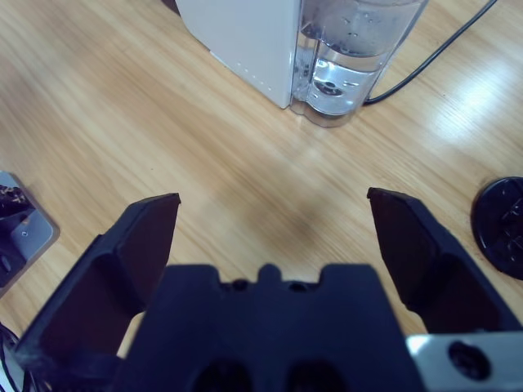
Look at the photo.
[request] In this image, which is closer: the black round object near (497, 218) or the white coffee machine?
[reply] The white coffee machine
